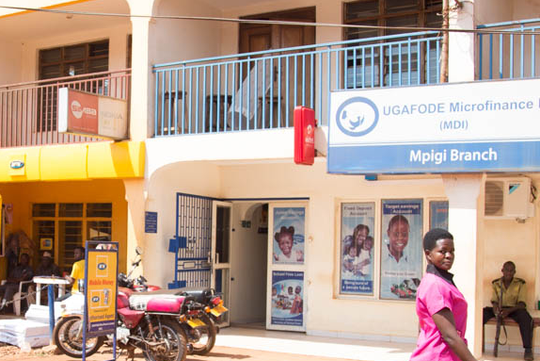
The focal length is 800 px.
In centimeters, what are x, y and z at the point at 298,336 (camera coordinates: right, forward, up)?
(44, 1306, -252)

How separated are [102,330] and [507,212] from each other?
5976mm

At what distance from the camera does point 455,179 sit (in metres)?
10.7

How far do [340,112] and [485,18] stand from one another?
7.65 ft

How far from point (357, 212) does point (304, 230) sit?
943mm

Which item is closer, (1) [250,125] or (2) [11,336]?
(2) [11,336]

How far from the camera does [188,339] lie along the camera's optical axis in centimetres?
1005

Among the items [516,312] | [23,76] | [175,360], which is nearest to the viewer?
[175,360]

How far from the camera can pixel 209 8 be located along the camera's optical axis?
14.6 meters

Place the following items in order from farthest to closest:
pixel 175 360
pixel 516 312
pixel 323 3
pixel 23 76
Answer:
1. pixel 23 76
2. pixel 323 3
3. pixel 516 312
4. pixel 175 360

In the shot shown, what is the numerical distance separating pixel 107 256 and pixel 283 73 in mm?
5914

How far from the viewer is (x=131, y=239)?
12.6 meters

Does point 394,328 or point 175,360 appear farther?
point 394,328

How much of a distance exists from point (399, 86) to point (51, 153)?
19.7 ft

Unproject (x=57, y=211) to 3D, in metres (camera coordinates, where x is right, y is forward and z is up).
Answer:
(-4.30, 15.87, -0.62)

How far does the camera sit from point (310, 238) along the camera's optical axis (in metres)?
13.5

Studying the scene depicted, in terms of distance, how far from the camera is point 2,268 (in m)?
15.5

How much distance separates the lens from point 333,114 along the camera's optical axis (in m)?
11.3

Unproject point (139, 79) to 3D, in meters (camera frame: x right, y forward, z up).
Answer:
(-2.11, 12.91, 1.63)

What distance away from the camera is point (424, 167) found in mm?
10619

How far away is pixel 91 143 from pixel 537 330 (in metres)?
7.35

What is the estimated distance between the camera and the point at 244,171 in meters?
14.2

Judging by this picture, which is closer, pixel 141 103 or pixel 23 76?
pixel 141 103
